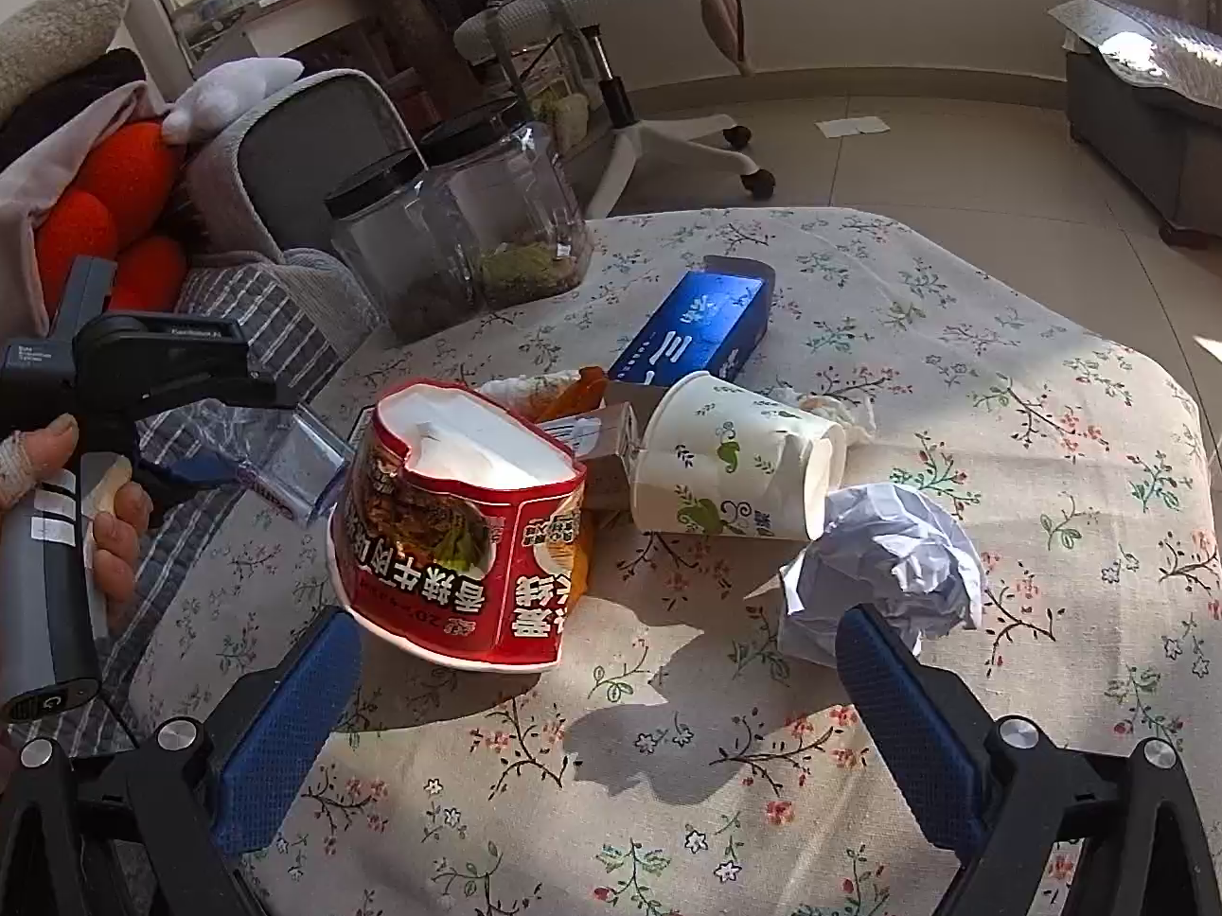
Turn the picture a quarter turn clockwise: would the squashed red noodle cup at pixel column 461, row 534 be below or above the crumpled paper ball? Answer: above
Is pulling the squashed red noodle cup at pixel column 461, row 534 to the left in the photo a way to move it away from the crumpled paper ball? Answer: yes
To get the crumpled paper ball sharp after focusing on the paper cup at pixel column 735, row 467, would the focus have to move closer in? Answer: yes
